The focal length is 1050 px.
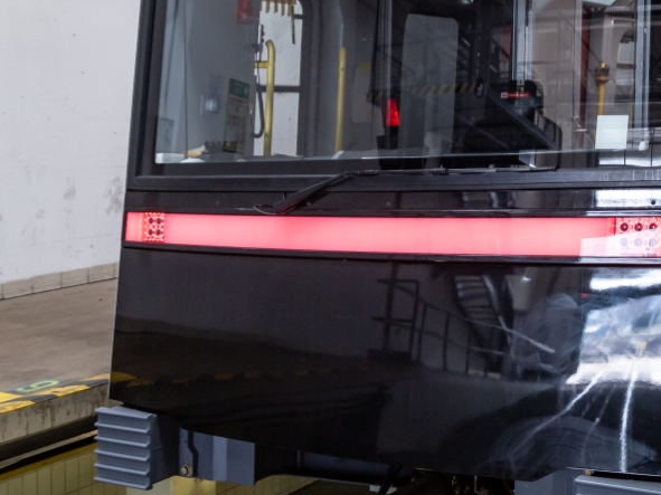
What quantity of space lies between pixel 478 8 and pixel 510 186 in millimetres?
545

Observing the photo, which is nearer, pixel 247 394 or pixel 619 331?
pixel 619 331

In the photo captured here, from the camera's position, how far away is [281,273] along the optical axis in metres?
3.16

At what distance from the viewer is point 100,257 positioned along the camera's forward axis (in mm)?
8567

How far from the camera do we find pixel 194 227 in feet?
11.2

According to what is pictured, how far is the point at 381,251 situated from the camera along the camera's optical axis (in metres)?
2.94

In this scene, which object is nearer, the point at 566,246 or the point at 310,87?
the point at 566,246

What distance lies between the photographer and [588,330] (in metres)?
2.65

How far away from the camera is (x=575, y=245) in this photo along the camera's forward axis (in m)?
2.65

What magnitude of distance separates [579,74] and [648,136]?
25 cm

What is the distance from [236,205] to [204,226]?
16 centimetres

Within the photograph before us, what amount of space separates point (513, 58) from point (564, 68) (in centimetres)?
16

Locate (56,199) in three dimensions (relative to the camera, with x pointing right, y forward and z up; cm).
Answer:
(-205, 809, 37)

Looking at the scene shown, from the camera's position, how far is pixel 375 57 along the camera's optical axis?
10.2 ft

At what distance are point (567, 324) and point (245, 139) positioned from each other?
1247mm

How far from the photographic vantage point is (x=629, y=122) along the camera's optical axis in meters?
2.66

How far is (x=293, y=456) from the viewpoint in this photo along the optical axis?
11.6ft

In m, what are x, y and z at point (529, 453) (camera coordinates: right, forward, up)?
(0.52, 2.75, -0.53)

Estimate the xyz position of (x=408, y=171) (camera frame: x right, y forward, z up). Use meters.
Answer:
(0.22, 2.94, 0.21)

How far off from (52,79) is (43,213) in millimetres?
1002
